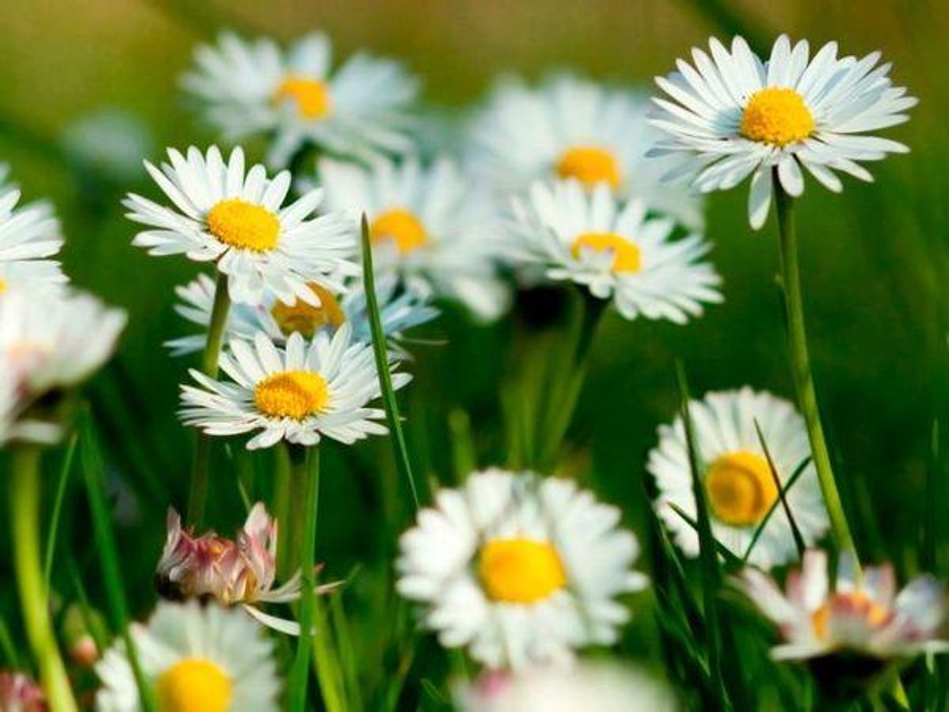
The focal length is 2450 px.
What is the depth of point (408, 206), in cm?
34.7
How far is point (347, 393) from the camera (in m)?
0.23
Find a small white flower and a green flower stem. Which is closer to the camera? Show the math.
Small white flower: pixel (302, 314), depth ≈ 26.1 cm
Green flower stem: pixel (805, 369), depth ≈ 22.5 cm
Comparison: 22.5 < 26.1
Answer: green flower stem
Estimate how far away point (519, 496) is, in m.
0.21
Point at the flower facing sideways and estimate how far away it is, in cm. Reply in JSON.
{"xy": [777, 117], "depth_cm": 23.2}
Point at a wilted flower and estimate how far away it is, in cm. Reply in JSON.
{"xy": [228, 567], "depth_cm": 21.3}
